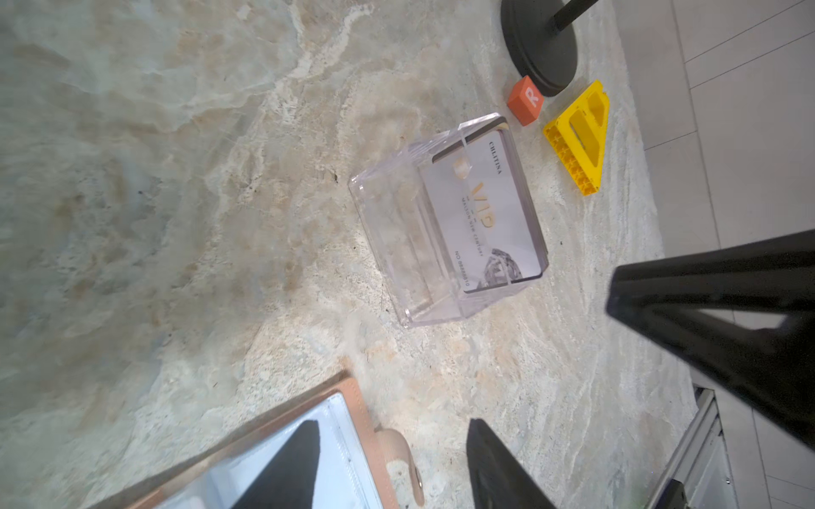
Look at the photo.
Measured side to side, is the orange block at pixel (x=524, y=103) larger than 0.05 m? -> no
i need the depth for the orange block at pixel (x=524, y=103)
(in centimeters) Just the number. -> 28.1
